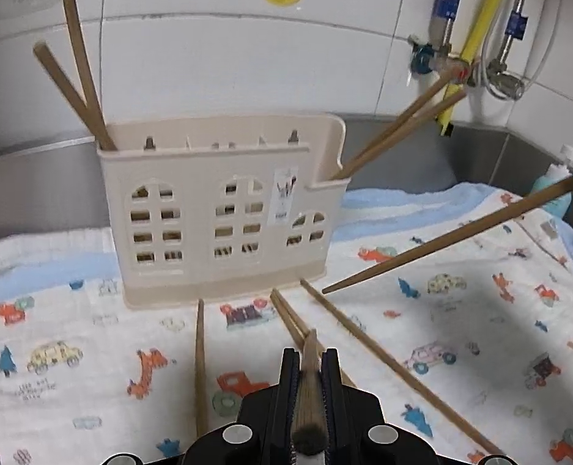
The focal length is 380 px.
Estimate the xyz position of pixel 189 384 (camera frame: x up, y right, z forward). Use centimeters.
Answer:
(-10.8, -7.1, 24.9)

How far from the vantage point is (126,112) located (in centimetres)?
33.8

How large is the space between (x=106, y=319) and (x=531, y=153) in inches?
26.08

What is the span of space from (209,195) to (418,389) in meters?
0.215

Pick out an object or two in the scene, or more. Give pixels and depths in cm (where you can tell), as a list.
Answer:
- beige utensil holder [222,217]: 27.5 cm
- patterned cloth [2,359]: 22.9 cm
- wooden chopstick [308,402]

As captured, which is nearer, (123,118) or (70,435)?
(70,435)

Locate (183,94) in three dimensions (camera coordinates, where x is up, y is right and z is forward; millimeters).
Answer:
(141, -105, 355)

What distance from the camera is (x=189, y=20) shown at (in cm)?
31.2

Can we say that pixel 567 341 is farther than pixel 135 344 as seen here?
Yes

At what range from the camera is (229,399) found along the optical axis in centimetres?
24.5

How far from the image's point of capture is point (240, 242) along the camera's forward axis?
295 millimetres

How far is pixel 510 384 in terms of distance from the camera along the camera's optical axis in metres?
0.273

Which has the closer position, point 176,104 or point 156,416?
point 156,416

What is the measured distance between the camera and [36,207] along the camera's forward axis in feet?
1.023

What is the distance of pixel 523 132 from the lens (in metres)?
0.577

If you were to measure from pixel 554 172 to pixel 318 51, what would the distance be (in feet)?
1.313

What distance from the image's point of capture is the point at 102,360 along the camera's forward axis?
0.252 metres
